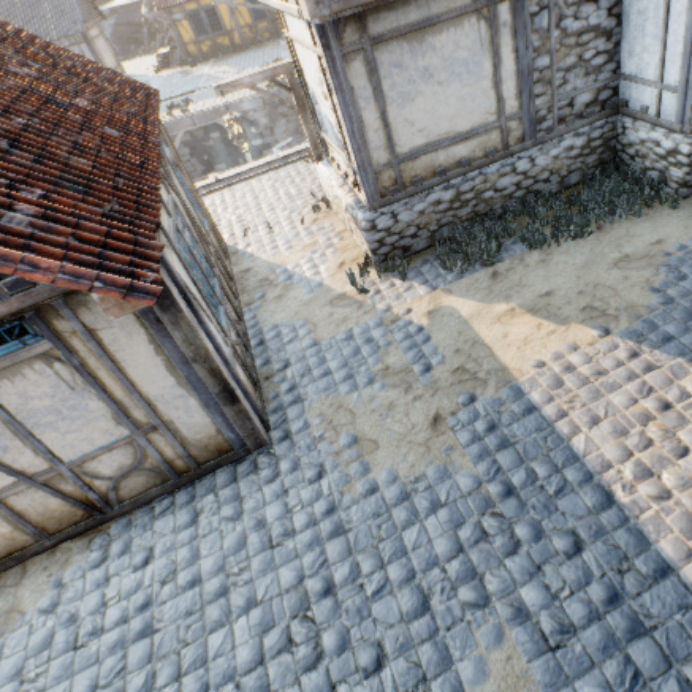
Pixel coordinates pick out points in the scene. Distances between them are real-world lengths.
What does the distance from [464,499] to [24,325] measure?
4.46 metres

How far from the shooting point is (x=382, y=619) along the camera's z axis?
4836 millimetres

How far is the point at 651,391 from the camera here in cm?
546

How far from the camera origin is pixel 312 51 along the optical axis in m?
7.17

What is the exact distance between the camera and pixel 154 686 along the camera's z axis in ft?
16.8

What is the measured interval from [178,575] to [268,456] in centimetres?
148

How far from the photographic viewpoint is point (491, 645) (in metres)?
4.41

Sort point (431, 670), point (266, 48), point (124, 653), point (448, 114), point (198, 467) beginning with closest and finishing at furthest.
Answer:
point (431, 670) < point (124, 653) < point (198, 467) < point (448, 114) < point (266, 48)

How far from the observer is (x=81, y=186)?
16.4 feet

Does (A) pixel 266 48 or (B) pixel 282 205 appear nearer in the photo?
(B) pixel 282 205

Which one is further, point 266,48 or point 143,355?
point 266,48

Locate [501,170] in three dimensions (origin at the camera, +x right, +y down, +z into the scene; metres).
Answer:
(2.68, -3.03, 8.18)

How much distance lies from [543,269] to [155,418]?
5.64 m

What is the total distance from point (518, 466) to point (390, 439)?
1.52m

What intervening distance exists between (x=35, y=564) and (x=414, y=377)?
4.80m

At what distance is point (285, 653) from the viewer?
16.2ft

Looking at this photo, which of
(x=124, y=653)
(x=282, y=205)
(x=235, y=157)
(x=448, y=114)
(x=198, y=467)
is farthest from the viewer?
(x=235, y=157)

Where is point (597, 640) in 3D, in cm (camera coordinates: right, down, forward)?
(204, 234, 416)

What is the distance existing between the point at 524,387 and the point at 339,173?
18.3ft

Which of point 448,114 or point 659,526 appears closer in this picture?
point 659,526

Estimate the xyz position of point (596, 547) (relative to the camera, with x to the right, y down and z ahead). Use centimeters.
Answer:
(229, 181, 461)

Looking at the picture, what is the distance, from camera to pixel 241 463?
260 inches

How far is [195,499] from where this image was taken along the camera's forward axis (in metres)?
6.44
